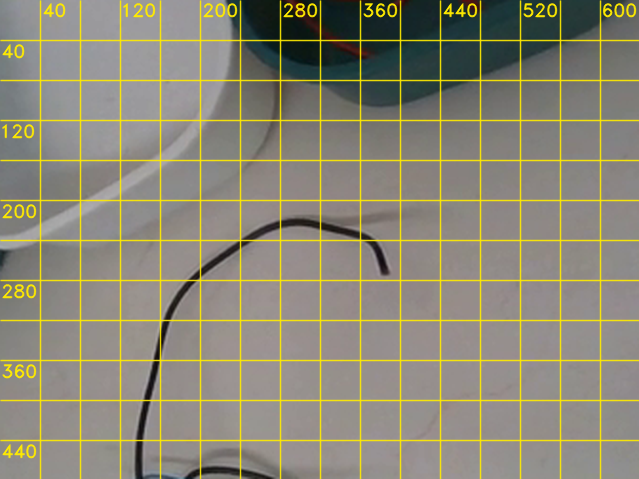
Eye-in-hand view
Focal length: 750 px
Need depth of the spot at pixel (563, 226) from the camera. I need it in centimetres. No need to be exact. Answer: 29 centimetres
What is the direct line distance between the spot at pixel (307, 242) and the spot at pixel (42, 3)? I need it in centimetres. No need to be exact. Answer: 22 centimetres
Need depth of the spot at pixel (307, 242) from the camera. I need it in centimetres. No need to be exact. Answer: 33 centimetres
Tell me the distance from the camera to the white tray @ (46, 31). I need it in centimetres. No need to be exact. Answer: 42 centimetres
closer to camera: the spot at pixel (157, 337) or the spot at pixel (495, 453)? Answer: the spot at pixel (495, 453)
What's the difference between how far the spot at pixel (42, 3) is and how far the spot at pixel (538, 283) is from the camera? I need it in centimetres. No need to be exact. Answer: 14 centimetres
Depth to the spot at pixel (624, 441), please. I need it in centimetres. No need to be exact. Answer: 27 centimetres
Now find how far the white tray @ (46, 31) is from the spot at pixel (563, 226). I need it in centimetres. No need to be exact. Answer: 30 centimetres
